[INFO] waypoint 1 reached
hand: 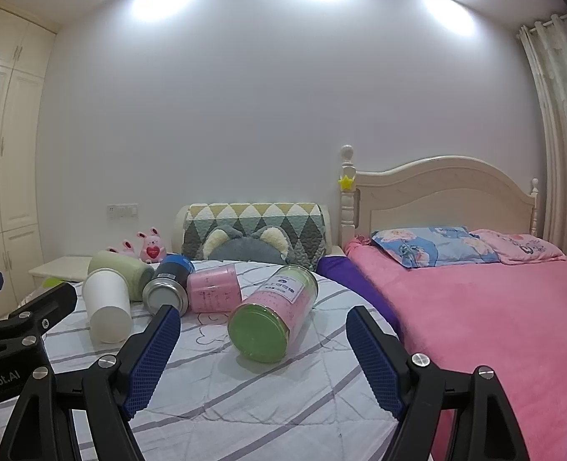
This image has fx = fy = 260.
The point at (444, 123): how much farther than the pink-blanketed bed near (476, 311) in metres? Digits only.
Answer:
0.70
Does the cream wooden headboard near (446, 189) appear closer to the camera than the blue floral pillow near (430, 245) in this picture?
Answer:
no
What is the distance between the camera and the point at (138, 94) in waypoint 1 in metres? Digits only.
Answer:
1.21
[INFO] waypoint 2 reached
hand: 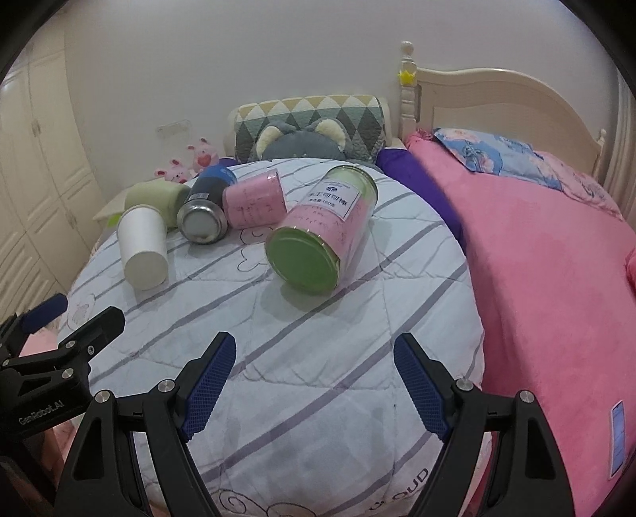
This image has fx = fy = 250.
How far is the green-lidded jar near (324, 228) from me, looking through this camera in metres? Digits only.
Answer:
0.17
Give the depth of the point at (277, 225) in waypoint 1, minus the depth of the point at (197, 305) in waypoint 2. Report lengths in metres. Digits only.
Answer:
0.95
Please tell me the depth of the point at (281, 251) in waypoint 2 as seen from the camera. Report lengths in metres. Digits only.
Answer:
0.18
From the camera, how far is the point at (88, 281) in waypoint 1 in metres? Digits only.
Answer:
0.26
